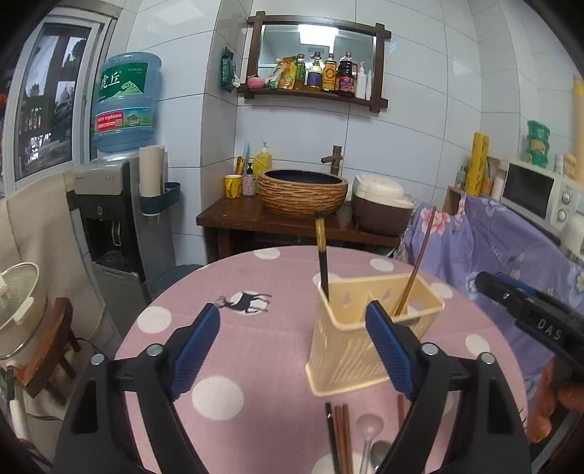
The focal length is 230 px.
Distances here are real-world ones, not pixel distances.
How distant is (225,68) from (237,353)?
997 mm

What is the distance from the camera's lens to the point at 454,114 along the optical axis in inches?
35.34

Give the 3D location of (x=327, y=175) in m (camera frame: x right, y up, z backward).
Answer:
(0.169, 0.335, -1.037)

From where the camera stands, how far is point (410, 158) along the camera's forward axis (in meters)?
1.067

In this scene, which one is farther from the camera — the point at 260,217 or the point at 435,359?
the point at 260,217

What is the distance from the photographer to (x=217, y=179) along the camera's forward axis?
0.965 meters

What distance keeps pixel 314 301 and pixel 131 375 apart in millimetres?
401

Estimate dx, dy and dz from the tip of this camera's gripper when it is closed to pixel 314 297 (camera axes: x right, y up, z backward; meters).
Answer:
(0.045, -0.074, -0.318)

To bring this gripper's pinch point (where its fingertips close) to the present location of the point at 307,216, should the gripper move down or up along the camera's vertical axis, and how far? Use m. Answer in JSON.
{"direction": "up", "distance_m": 0.139}

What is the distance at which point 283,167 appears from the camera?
1.157 meters

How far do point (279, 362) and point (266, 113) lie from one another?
1.134m

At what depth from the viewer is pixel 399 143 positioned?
3.405 feet

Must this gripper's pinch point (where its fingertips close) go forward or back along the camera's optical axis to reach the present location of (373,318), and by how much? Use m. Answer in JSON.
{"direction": "back", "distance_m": 0.029}

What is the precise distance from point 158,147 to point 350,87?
2.822 ft

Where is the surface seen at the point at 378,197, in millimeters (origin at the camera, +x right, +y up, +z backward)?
(290, 159, -707)

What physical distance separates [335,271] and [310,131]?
83.2 cm

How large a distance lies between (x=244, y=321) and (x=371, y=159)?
106.9cm

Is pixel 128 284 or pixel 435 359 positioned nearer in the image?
pixel 435 359

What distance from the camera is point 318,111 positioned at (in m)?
1.007

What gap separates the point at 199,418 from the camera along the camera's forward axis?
20.0cm

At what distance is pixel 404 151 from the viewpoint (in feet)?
3.463

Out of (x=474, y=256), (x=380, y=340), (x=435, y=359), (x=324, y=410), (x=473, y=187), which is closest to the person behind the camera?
(x=435, y=359)

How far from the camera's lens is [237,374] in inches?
10.78

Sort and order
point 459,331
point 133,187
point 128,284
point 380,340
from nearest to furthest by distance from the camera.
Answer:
point 380,340
point 459,331
point 133,187
point 128,284

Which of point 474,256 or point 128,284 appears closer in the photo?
point 128,284

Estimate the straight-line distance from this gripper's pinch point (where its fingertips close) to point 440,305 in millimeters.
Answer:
193

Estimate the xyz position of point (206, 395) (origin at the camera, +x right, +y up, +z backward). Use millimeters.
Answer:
(-116, -202, -233)
